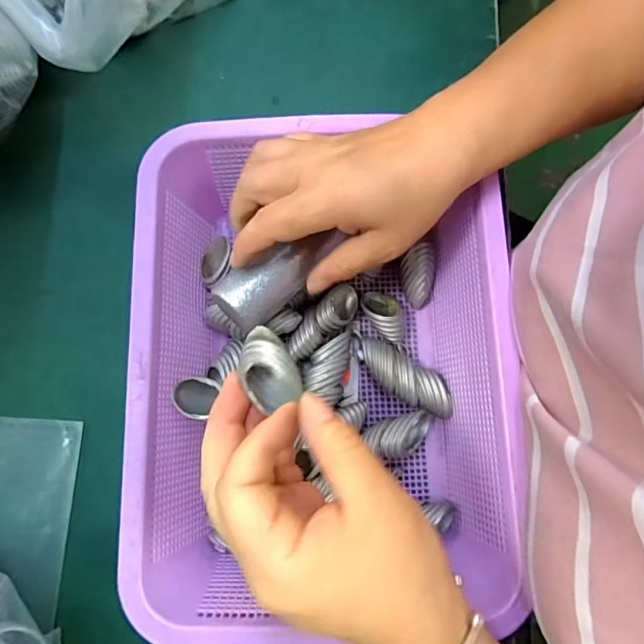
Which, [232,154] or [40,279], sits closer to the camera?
[232,154]

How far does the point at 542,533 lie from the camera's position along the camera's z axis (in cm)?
21.0

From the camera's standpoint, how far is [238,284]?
0.281 meters

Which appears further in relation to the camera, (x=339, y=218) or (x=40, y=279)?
(x=40, y=279)

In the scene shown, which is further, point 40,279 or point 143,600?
point 40,279

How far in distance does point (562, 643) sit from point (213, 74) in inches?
17.50

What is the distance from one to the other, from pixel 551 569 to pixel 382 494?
0.090 m

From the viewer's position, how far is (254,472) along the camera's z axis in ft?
0.574

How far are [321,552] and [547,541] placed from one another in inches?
4.32

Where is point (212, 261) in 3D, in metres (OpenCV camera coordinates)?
(-0.080, -0.044, 0.337)

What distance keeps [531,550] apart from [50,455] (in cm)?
31.5

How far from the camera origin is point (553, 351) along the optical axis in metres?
0.230

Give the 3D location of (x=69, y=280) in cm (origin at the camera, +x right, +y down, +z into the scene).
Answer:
(-19.7, -3.2, 35.9)

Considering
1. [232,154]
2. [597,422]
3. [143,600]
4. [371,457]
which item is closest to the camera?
[371,457]

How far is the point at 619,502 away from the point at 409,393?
0.157 meters

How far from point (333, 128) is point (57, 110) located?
0.251 m

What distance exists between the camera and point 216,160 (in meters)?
0.311

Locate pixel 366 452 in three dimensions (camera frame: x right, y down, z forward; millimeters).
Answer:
(18, 52, 184)

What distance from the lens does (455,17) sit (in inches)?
15.47

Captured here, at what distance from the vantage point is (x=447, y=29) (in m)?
0.393

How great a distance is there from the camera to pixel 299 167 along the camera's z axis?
0.829 ft

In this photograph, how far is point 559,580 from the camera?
0.194 m

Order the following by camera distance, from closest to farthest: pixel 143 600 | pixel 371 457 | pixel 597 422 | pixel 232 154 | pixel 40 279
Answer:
pixel 371 457
pixel 597 422
pixel 143 600
pixel 232 154
pixel 40 279
